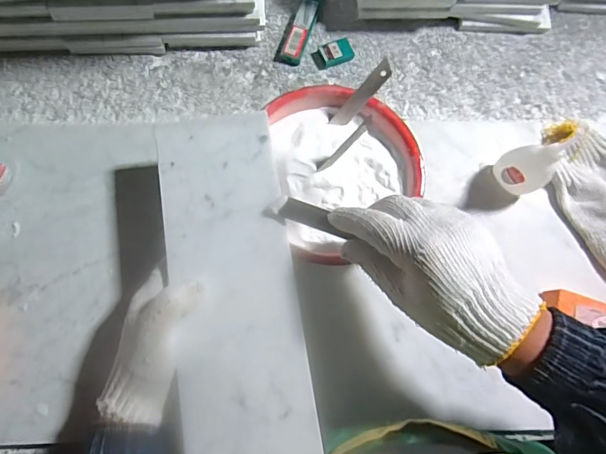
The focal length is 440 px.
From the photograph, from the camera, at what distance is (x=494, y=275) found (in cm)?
30.3

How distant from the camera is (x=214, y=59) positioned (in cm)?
48.3

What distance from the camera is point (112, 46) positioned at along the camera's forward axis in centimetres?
46.2

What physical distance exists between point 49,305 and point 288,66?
348 mm

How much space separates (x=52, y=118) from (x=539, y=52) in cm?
54.6

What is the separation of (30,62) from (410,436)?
0.522 metres

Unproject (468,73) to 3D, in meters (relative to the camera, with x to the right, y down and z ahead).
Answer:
(0.184, -0.173, 0.507)

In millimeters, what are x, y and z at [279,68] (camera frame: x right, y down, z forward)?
(-28, -176, 486)

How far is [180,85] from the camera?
18.50 inches

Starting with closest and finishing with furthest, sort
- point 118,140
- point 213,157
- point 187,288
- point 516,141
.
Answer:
point 187,288, point 213,157, point 118,140, point 516,141

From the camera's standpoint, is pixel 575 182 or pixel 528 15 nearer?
pixel 575 182

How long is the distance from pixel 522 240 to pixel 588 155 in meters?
0.111

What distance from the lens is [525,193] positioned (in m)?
0.467

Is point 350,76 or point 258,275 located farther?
point 350,76

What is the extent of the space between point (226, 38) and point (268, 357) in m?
0.340

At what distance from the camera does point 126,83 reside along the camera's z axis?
0.463m

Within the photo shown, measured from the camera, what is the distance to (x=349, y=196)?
1.345 ft

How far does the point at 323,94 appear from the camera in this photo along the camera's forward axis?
1.369 feet

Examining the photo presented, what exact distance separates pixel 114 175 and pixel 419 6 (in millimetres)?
367

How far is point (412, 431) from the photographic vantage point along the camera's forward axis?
0.348m

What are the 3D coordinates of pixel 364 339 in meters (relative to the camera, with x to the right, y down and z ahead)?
(0.055, 0.102, 0.408)

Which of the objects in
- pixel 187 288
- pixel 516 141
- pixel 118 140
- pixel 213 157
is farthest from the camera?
pixel 516 141
